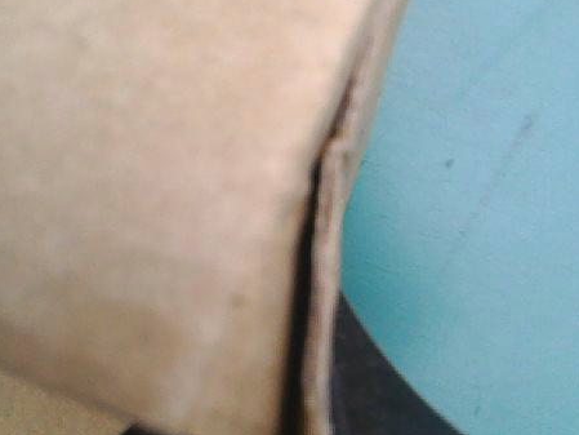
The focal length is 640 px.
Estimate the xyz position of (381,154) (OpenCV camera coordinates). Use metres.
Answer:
(0.041, -0.029, 0.286)

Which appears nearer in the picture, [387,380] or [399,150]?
[387,380]

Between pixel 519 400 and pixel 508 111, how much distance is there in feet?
0.40

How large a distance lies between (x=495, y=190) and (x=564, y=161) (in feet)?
0.10

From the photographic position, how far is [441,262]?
28.2 cm

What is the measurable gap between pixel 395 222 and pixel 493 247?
1.70 inches

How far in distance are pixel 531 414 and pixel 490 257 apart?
6.7 centimetres

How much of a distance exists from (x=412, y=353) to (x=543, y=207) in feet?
0.28

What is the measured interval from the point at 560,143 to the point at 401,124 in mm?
69

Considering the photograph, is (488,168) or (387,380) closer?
(387,380)

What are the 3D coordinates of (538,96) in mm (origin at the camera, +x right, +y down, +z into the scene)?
(111, -54, 282)

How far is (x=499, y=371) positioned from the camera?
11.03 inches

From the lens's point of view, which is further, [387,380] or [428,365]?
[428,365]

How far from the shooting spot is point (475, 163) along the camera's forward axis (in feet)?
0.93

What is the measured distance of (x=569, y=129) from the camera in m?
0.28

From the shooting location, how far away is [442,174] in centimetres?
28.4

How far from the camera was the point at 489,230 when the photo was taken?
0.924ft

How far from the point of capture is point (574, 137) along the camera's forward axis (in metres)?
0.28

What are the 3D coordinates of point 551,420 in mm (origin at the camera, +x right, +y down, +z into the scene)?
(109, 84, 279)

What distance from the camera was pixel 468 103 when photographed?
0.933 ft

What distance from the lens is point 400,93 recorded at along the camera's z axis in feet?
0.94
